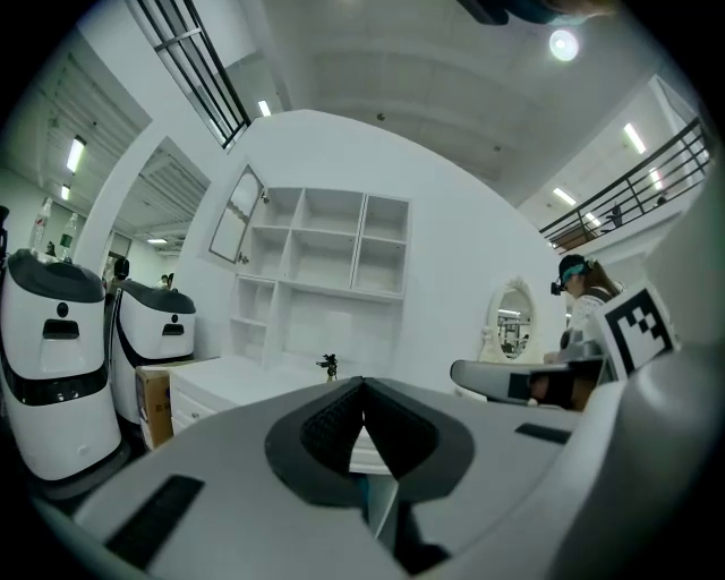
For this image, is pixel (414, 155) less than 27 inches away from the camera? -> No.
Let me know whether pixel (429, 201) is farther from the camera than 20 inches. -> Yes.
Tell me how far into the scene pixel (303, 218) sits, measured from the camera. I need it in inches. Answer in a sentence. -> The distance between the camera and pixel (303, 218) comes out to 40.4 inches.
